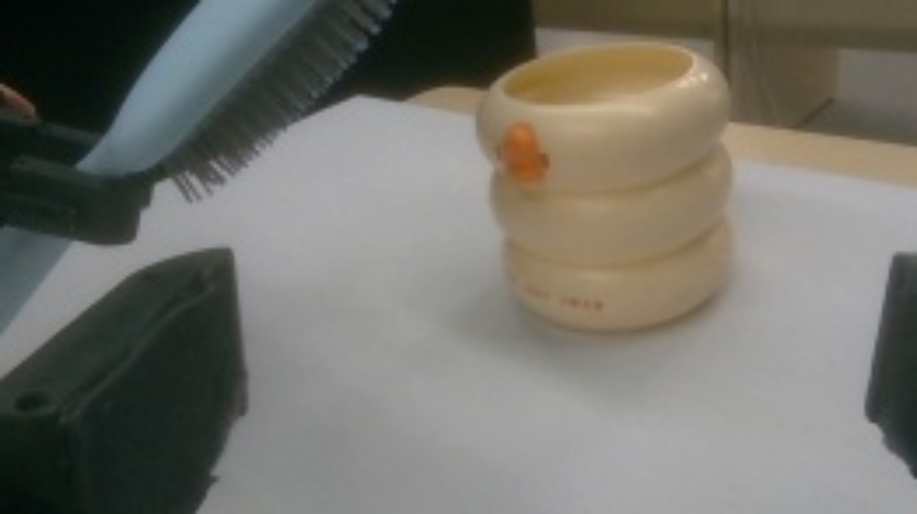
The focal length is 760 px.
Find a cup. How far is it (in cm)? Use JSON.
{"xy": [603, 120], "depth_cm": 27.7}
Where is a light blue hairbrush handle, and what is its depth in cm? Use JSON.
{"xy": [257, 5], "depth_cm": 22.5}
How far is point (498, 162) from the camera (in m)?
0.30
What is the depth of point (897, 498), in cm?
22.8
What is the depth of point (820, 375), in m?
0.28
